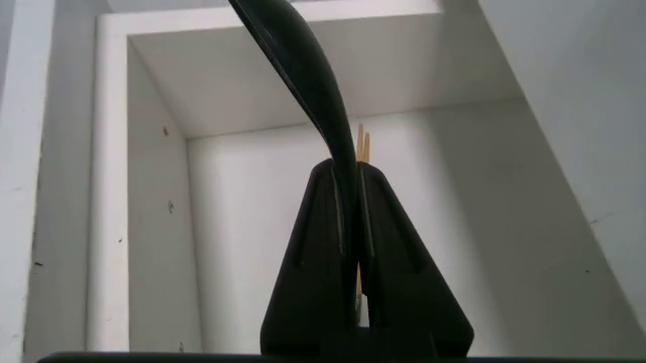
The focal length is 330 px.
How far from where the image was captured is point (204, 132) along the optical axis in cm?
33.2

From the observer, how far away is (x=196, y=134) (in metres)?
0.332

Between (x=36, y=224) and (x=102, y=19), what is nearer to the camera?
(x=36, y=224)

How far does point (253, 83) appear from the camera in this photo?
28.6cm

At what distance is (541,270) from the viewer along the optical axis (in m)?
0.339

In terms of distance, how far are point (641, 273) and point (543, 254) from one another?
0.752 feet

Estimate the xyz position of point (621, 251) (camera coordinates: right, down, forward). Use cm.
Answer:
(13.8, 3.3, 14.9)

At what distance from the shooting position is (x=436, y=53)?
0.995 ft

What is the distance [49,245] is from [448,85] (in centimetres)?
35.7

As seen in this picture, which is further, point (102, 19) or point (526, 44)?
point (102, 19)

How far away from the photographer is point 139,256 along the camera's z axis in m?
0.184

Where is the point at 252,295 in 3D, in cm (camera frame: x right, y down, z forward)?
(-6.1, 10.5, 29.4)

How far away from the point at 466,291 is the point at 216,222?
10.00 inches

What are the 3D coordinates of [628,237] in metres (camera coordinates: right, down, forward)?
(0.138, 0.026, 0.146)

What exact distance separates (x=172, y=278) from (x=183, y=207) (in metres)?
0.075

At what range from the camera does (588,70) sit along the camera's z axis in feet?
0.492

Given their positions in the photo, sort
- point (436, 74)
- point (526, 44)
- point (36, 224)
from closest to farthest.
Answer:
point (36, 224) < point (526, 44) < point (436, 74)

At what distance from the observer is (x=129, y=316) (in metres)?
0.162

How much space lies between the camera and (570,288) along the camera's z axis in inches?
13.16

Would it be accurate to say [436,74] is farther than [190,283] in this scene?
Yes

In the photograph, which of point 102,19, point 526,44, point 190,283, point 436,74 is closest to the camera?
point 526,44

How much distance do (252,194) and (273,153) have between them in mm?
48

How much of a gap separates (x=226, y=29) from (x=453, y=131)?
0.925 feet
